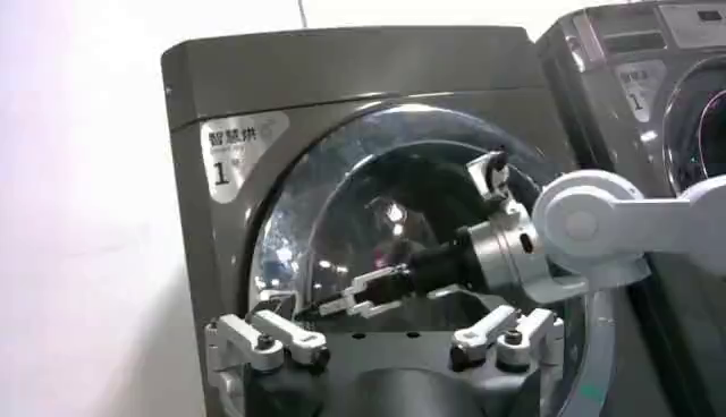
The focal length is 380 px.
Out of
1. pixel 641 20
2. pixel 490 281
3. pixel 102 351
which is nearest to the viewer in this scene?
pixel 490 281

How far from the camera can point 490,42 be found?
0.714 meters

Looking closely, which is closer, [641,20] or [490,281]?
[490,281]

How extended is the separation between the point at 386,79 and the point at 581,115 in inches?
15.96

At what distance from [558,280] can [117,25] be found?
1.616 metres

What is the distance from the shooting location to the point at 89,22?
4.298 feet

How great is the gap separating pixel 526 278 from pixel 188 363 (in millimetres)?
1149

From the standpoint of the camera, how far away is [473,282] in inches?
13.72

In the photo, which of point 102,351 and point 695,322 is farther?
point 102,351

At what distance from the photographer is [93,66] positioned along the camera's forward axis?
1283 millimetres

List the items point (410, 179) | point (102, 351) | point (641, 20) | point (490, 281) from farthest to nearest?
1. point (102, 351)
2. point (641, 20)
3. point (410, 179)
4. point (490, 281)

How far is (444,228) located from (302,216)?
0.703ft

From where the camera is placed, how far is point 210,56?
555 millimetres

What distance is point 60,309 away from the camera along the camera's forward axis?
43.85 inches

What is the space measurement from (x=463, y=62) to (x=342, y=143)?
315mm

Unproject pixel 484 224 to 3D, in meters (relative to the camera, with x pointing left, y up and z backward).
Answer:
(-0.117, -0.015, -0.352)

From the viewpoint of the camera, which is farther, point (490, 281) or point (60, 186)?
point (60, 186)

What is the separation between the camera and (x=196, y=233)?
1.657 feet

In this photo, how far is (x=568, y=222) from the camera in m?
0.302

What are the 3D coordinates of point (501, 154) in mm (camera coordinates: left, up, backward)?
(-131, 50, -346)

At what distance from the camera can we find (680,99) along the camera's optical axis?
71.7cm

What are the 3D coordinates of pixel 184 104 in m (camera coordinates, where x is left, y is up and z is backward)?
(0.256, 0.151, -0.541)

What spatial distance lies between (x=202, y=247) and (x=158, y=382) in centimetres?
88.3
